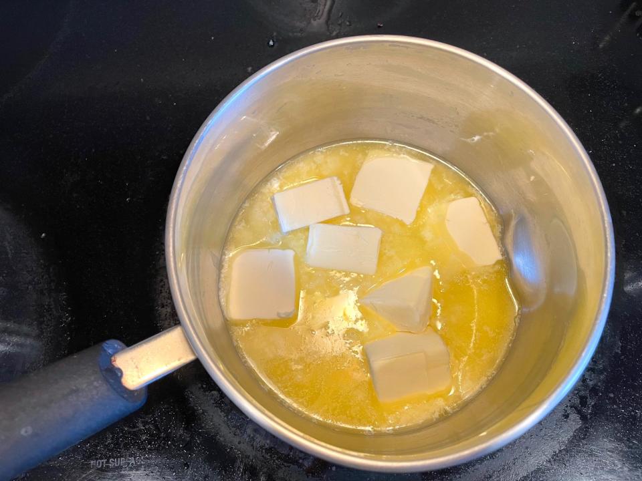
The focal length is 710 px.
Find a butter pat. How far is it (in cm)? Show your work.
Position in the image: (391, 186)
Endpoints: (350, 193), (428, 180)
Size in the image = √((428 − 350)² + (193 − 180)²) = 79 px
Actual size ≈ 3.9 cm
Distance = focal length × actual size / size in the image = 710 × 3.9 / 79 = 35.1 cm
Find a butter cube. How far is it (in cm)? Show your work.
Position in the image: (408, 365)
Endpoints: (370, 369), (449, 361)
Size in the image = √((449 − 370)² + (369 − 361)²) = 79 px
Actual size ≈ 3.6 cm
Distance = focal length × actual size / size in the image = 710 × 3.6 / 79 = 32.4 cm
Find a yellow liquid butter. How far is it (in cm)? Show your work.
Position in the image: (346, 325)
Endpoints: (229, 237), (502, 355)
Size in the image = √((502 − 229)² + (355 − 237)²) = 297 px
Actual size ≈ 14.0 cm
Distance = focal length × actual size / size in the image = 710 × 14.0 / 297 = 33.5 cm
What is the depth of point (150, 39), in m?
0.368
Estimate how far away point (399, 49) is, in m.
0.292
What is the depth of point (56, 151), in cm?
35.5
